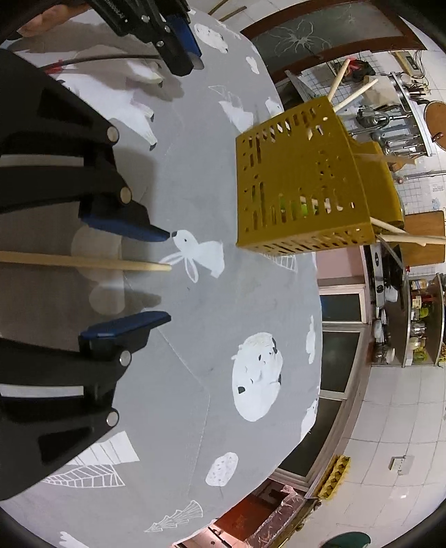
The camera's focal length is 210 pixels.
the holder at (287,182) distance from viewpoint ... 176 millimetres
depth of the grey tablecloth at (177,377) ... 150 millimetres
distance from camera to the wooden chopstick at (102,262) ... 120 millimetres
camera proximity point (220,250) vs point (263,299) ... point (220,250)
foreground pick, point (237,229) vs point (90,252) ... point (90,252)
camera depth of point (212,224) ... 190 millimetres
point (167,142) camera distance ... 157 millimetres
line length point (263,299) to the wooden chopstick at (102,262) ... 170 millimetres
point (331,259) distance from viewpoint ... 1133 millimetres
